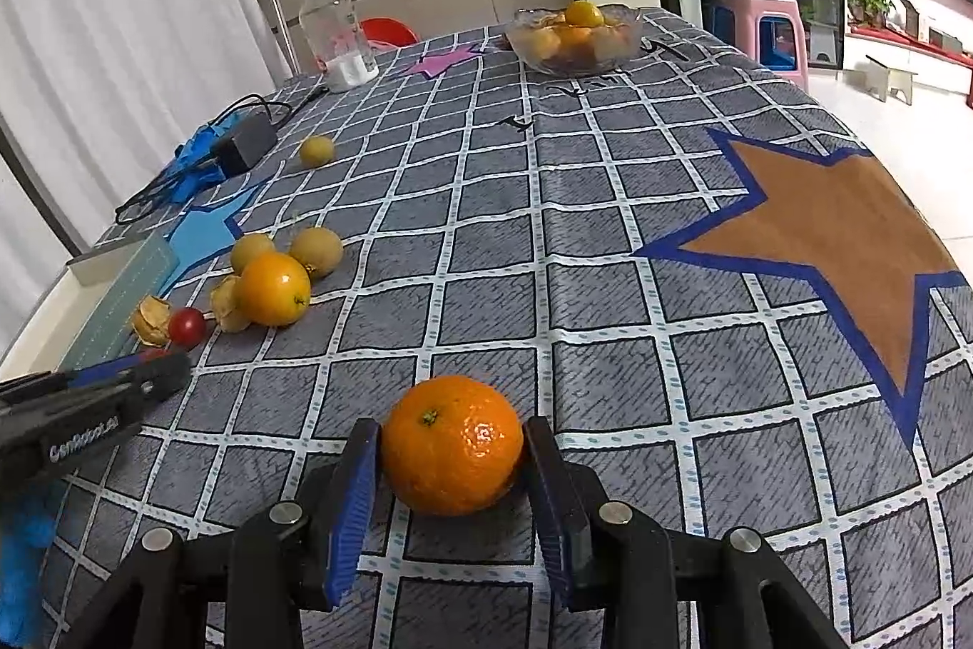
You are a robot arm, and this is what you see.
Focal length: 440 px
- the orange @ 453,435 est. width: 4cm
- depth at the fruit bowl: 31cm
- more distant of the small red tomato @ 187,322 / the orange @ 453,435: the small red tomato
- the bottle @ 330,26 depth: 43cm
